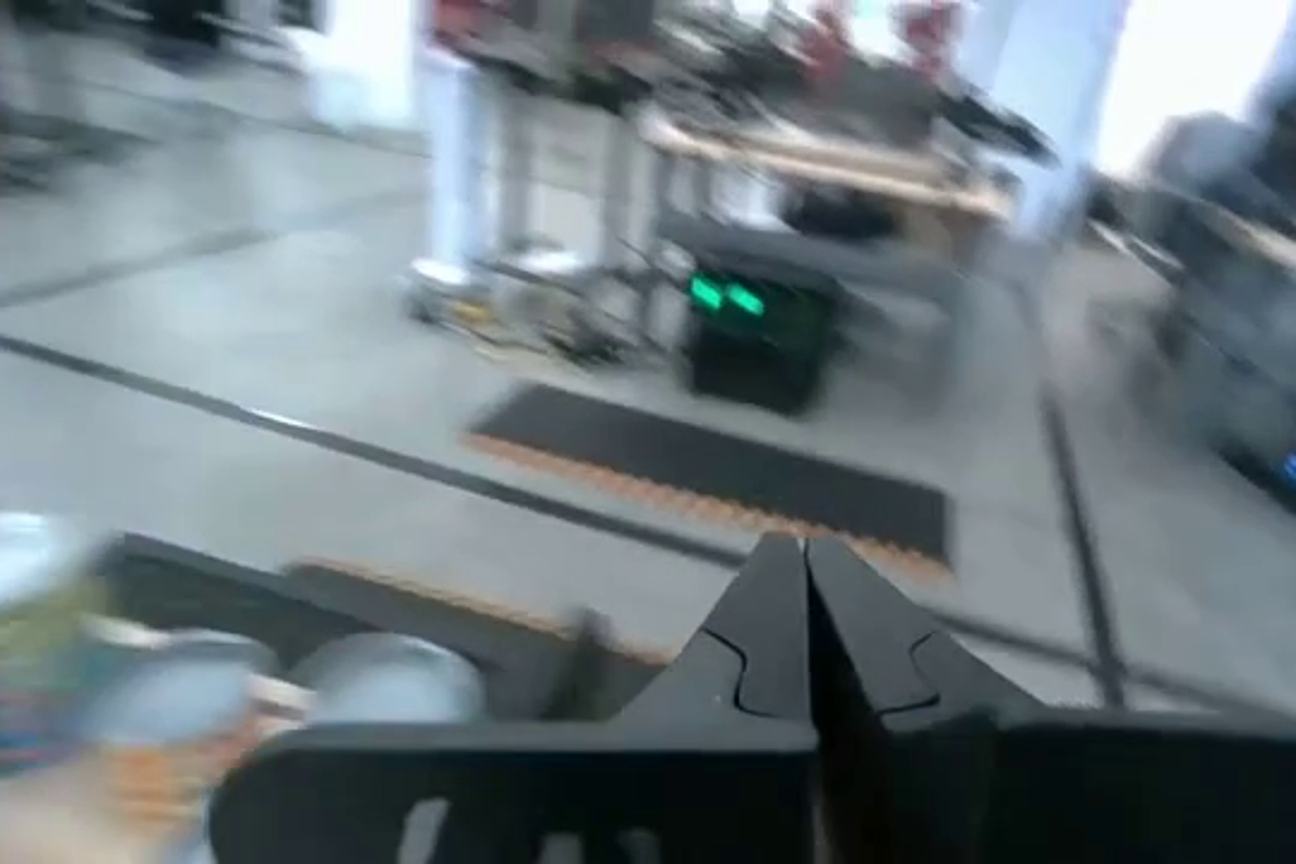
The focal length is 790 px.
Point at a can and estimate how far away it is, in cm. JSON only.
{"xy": [15, 586], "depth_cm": 32.7}
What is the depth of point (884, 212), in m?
2.461
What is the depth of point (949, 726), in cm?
5.8
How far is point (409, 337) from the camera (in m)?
2.875
